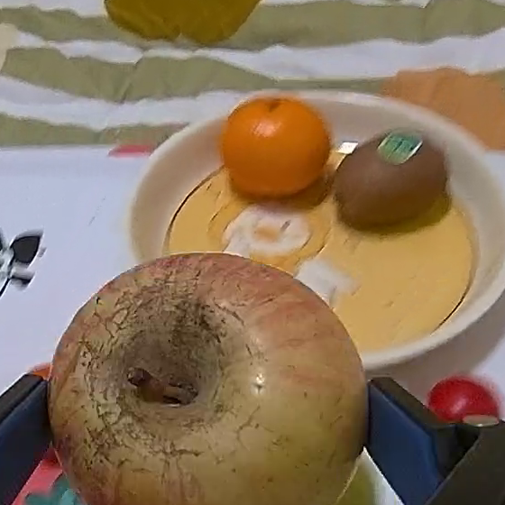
Where should a highlight box go to cover the brown kiwi, right or left?
right
Once the photo is flipped top to bottom, which side of the frame holds the brown kiwi, right or left?
right
